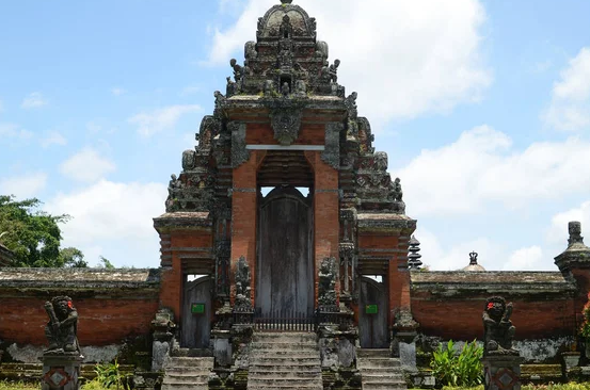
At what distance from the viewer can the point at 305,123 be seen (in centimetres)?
2129

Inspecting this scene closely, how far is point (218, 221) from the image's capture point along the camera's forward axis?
21872mm

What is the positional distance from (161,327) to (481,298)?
9749 mm

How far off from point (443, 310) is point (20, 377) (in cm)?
1268

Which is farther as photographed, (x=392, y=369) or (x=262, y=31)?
(x=262, y=31)

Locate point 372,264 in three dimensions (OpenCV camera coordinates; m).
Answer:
(2.48, 2.22, 22.79)

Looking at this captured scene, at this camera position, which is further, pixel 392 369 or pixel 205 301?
pixel 205 301

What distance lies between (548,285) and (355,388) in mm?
7830

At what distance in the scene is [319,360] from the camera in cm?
1813

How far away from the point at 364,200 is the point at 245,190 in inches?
161

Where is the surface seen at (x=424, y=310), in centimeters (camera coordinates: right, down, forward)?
(400, 358, 2218)

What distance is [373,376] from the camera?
759 inches

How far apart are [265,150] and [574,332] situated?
431 inches

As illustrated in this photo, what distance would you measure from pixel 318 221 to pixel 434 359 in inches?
209

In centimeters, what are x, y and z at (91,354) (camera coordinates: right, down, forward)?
(-612, 479, 2153)

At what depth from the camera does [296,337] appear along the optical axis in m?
19.0

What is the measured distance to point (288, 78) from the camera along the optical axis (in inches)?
862

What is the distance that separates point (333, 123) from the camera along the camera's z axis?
21256mm

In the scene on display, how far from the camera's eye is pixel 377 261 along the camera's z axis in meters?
22.6

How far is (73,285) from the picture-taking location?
21895mm
